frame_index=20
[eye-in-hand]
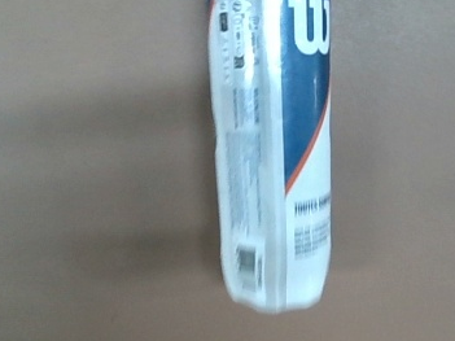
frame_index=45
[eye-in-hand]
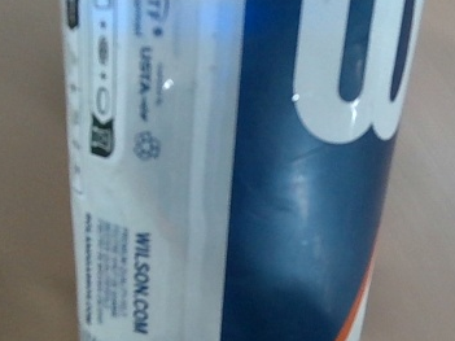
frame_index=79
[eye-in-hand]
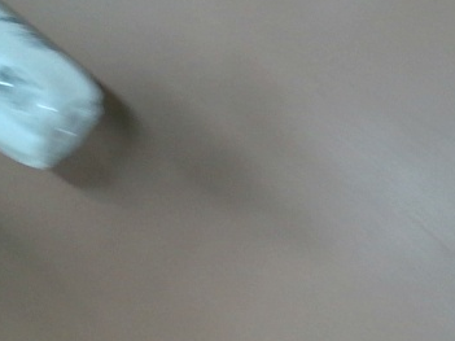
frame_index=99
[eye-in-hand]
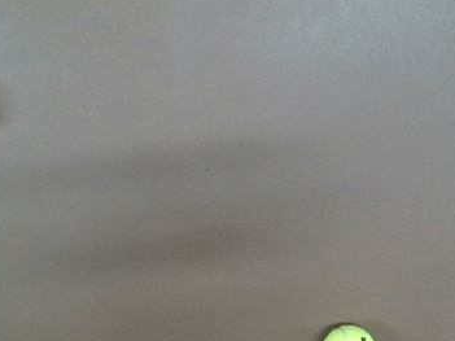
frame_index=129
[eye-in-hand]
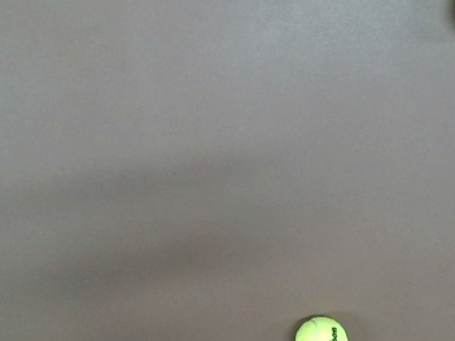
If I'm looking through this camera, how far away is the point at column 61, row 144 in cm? Around 63.1 centimetres.
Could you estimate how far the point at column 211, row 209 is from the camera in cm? The camera is 63.4 centimetres from the point at column 211, row 209.
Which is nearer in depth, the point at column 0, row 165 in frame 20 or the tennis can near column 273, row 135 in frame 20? Should be the tennis can near column 273, row 135 in frame 20.
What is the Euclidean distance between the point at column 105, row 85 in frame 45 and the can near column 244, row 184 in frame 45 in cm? It comes to 2.7 centimetres.
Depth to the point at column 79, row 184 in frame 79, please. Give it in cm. 38.7 centimetres.
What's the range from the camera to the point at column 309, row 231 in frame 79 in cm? The camera is 36.6 centimetres from the point at column 309, row 231 in frame 79.
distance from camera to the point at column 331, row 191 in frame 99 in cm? Around 59.8 centimetres.
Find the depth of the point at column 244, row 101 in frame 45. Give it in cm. The point at column 244, row 101 in frame 45 sits about 7.9 centimetres away.
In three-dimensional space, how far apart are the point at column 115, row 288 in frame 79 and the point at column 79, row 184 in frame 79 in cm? Estimated: 8.4 centimetres.
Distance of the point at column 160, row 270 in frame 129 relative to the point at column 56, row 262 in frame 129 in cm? My estimate is 13.5 centimetres.
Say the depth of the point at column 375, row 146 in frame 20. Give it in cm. Roughly 35.6 centimetres from the viewpoint.
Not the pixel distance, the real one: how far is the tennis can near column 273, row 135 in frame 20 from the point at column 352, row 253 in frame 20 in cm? It's about 13.9 centimetres.
